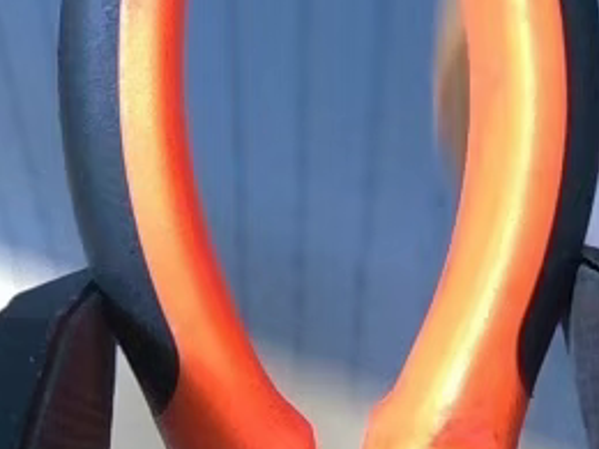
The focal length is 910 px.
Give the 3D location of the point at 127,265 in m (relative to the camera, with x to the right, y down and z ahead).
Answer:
(-0.016, 0.004, 0.088)

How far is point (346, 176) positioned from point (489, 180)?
0.647 ft

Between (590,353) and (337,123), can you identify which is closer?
(590,353)

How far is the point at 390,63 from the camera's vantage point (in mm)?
256

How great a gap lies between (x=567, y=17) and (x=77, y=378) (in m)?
0.061

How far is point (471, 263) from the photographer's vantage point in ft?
0.301

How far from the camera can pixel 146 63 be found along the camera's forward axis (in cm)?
8.9

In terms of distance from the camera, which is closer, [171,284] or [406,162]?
[171,284]

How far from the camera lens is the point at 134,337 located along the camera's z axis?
0.089 meters

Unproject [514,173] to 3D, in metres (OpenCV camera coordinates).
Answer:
(0.021, -0.005, 0.091)

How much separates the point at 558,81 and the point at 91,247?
0.163 feet

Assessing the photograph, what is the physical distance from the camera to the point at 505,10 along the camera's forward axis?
9.3 centimetres

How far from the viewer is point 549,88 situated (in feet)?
0.301

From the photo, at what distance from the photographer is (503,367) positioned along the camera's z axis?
0.089 m

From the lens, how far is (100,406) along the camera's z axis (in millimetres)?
95

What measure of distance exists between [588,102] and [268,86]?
0.192m

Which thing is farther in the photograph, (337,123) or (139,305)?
(337,123)

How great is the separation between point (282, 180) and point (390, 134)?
47 mm

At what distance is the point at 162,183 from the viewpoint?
3.47 inches

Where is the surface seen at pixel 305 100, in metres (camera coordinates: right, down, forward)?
(0.002, -0.038, 0.277)
